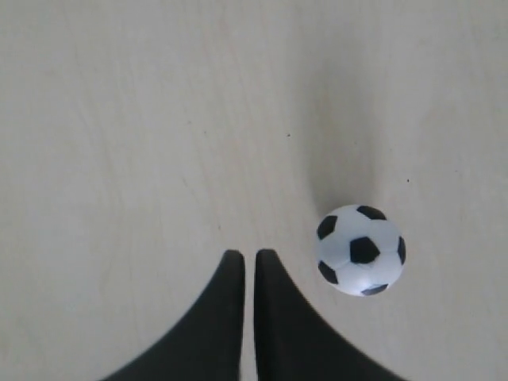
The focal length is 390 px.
- My fingers vs the soccer ball @ 360,245: how far apart, left to right?
- Right 3.9 cm.
- In the direction the gripper is pointing, how far off is the soccer ball @ 360,245?
- 1.9 cm.
